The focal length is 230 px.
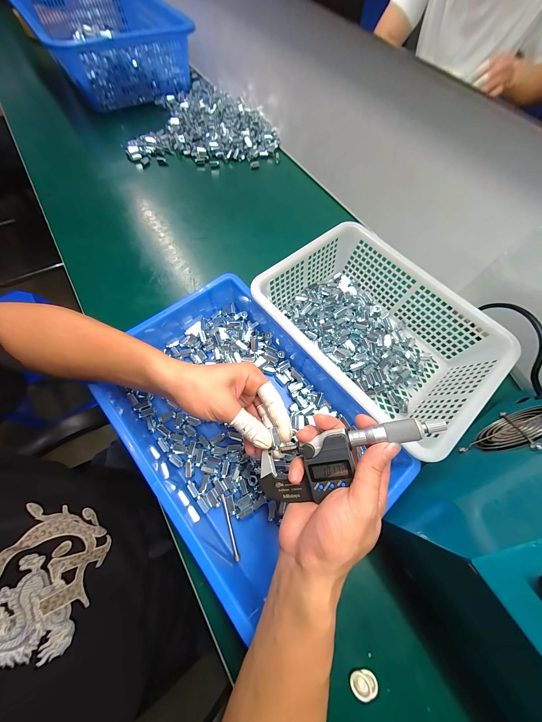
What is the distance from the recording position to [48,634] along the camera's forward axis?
0.18 metres

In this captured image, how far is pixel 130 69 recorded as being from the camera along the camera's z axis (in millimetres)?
582

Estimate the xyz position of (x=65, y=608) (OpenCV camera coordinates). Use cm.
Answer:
(-18.6, 22.4, 20.9)

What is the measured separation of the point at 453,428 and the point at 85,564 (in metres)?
0.43

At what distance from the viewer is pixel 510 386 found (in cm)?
35.2

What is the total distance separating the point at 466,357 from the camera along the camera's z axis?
1.171 ft

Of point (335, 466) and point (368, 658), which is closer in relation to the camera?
point (335, 466)

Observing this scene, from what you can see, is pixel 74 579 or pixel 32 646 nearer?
pixel 32 646

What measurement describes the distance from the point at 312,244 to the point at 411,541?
1.351 ft

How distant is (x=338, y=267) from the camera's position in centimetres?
43.2

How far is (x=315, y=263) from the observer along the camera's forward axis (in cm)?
38.7

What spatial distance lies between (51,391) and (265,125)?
1.35m

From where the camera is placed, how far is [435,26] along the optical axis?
73.0cm

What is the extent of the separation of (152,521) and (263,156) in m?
0.81

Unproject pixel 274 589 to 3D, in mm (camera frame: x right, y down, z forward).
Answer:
(3, 177, 179)

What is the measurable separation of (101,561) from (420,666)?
1.192 ft

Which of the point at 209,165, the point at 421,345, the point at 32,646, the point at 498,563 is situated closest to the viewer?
the point at 498,563

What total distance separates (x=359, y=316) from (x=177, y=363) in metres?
0.30

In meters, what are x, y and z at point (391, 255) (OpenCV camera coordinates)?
(0.192, -0.168, 0.368)

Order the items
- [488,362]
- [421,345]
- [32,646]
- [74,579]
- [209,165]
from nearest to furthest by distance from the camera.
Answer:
[32,646], [74,579], [488,362], [421,345], [209,165]

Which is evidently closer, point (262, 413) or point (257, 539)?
point (262, 413)

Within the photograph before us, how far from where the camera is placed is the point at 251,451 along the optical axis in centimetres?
24.0

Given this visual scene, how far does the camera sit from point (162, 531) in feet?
1.14
